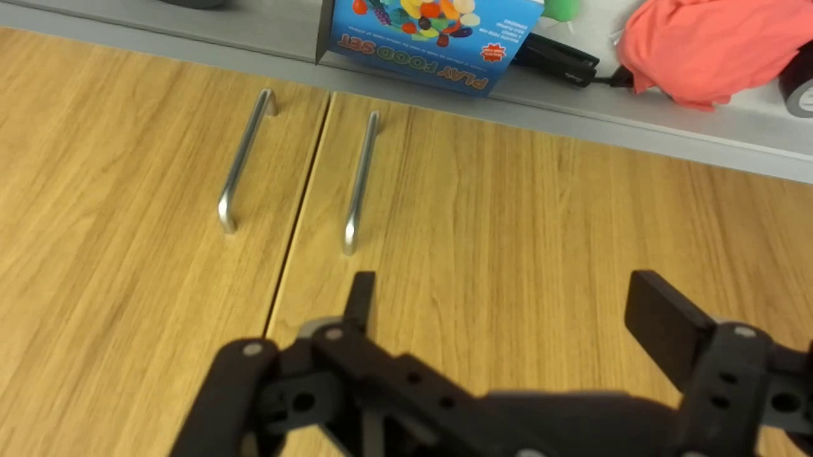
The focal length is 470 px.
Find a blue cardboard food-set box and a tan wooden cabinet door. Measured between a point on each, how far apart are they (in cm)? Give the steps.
Blue cardboard food-set box: pixel (432, 44), depth ≈ 70.9 cm
Tan wooden cabinet door: pixel (521, 209), depth ≈ 33.9 cm
Offset in the image plane ≈ 27.1 cm
Depth offset = 70.9 − 33.9 = 37.0 cm
Total distance = √(offset in the image plane² + depth offset²) = √(27.1² + 37.0²) = 45.9 cm
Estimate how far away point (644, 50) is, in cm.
79.6
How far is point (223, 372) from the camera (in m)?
0.10
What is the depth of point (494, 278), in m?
0.31
